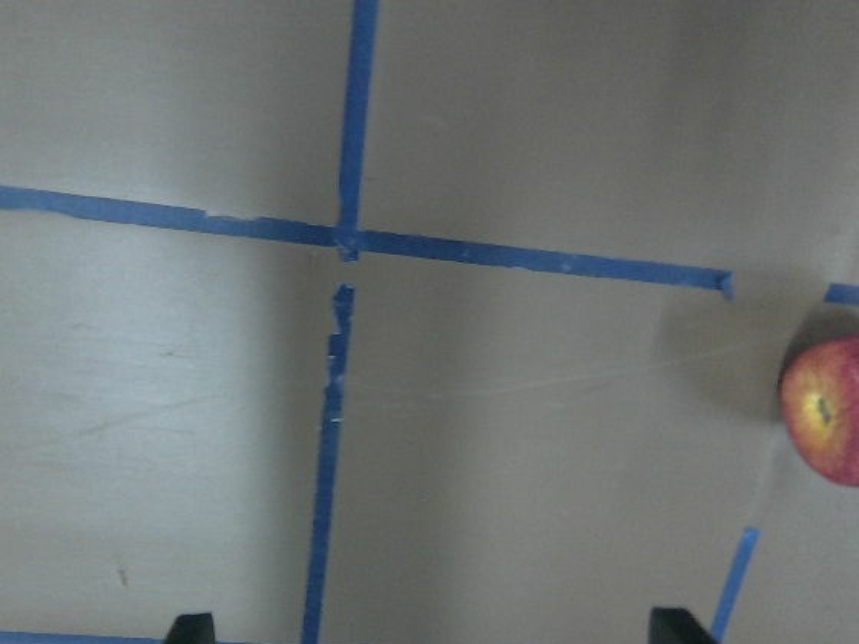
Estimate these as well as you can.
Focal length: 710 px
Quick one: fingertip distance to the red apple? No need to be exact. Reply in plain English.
Distance is 11 inches.
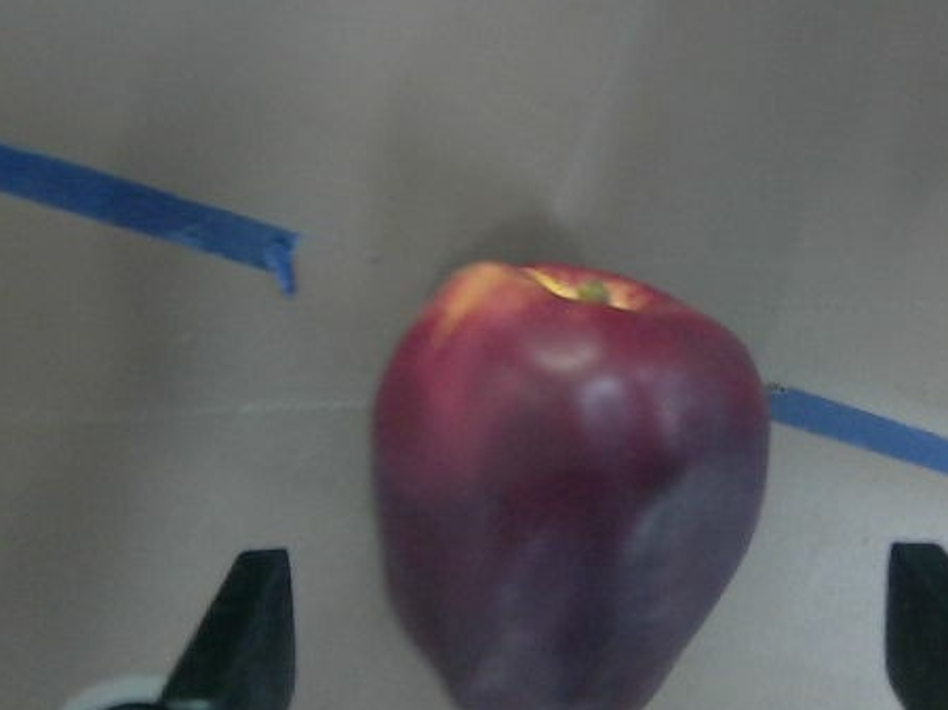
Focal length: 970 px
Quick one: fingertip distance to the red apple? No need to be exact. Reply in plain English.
Distance is 1 inch.
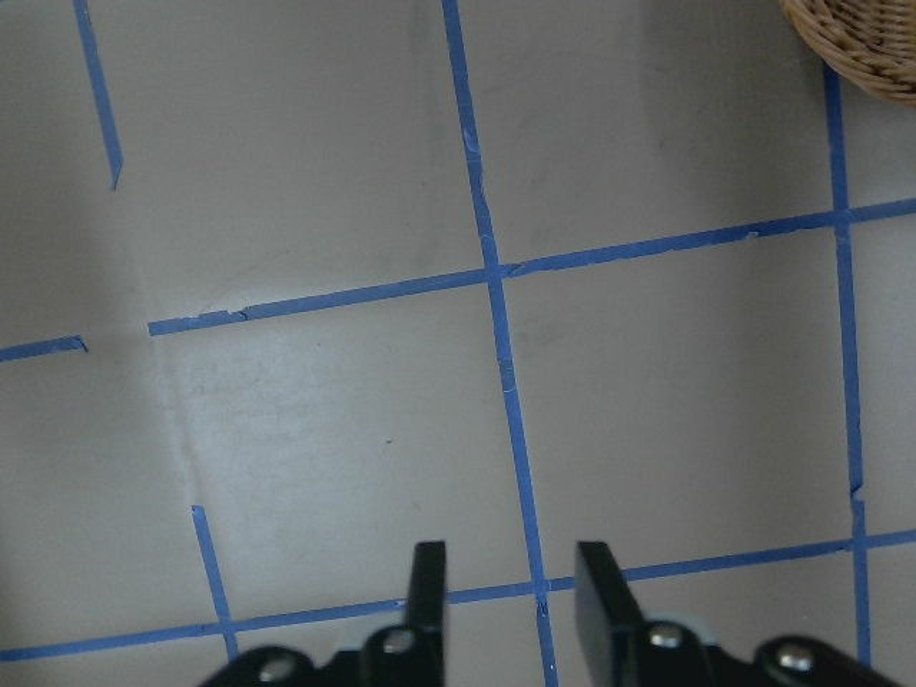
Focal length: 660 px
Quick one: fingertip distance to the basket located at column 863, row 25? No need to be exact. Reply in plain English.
Distance is 17 inches.
